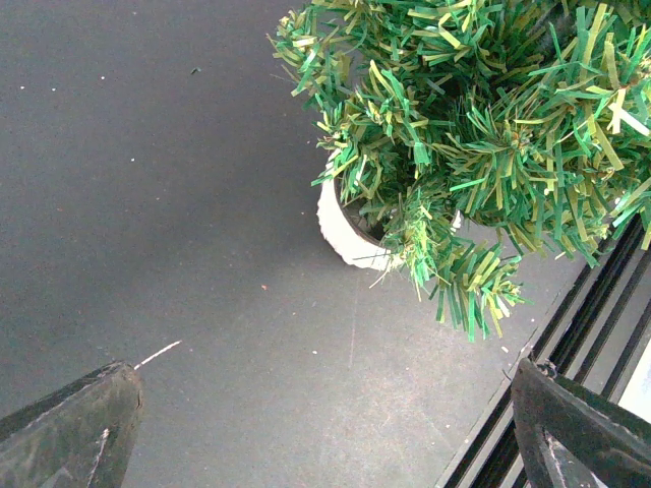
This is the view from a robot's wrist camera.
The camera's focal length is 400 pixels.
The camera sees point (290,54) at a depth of 15.5 centimeters.
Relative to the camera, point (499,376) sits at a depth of 33.9 centimeters.
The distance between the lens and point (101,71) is 31.6 centimeters.
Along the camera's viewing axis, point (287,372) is 29.4 centimeters out.
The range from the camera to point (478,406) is 32.6 centimeters.
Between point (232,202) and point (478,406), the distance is 25.9 centimeters.
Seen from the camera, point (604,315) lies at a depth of 38.6 centimeters.
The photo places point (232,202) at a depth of 31.7 centimeters.
